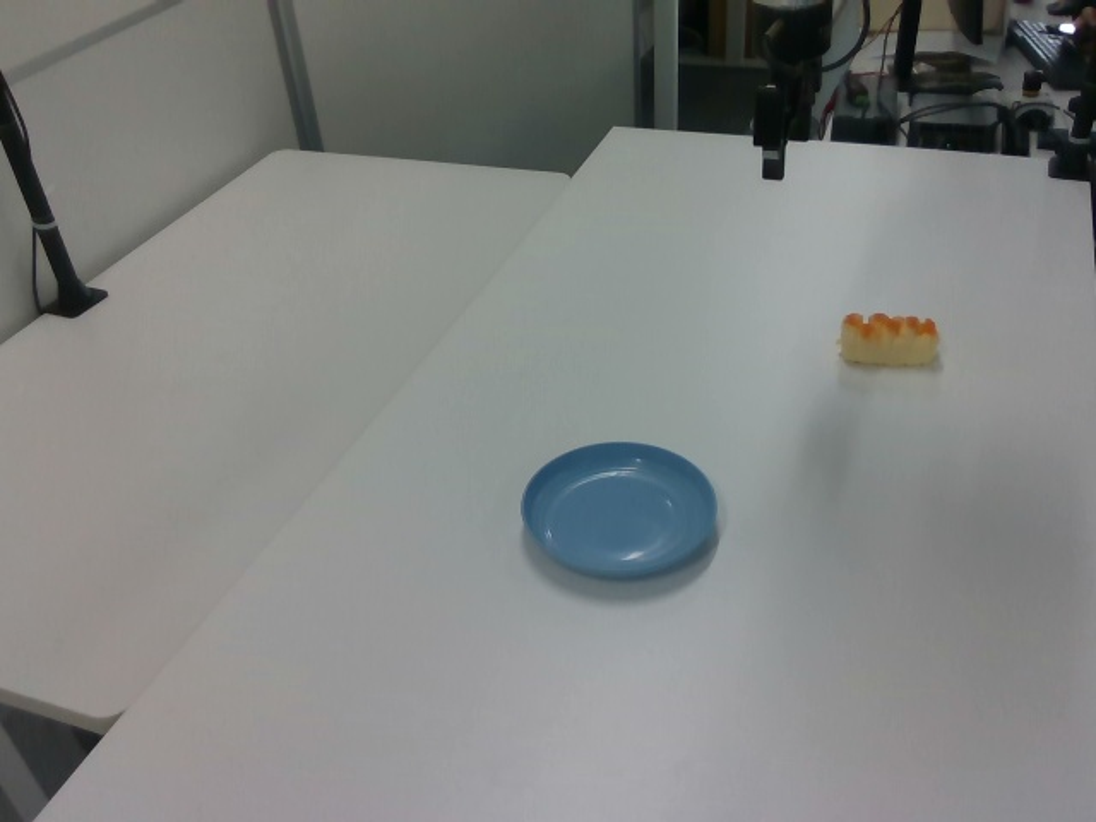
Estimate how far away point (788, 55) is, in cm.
99.4
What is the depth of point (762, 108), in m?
1.002
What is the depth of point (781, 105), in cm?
99.5
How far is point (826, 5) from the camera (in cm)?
99.0
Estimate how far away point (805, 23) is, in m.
0.974
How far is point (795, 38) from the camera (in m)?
0.983
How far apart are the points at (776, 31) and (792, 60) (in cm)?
3.1
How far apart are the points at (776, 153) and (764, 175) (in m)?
0.029
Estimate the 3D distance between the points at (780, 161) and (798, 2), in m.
0.155
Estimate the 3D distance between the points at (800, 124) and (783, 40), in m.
0.144
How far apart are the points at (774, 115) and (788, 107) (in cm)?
4.5
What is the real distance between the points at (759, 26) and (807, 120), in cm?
14.7
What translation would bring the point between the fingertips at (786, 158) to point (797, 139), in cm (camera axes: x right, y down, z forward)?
1.8, -2.7, 2.9
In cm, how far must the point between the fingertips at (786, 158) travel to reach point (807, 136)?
4.5
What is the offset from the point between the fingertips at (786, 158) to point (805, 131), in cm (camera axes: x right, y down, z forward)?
2.4, -3.4, 1.8
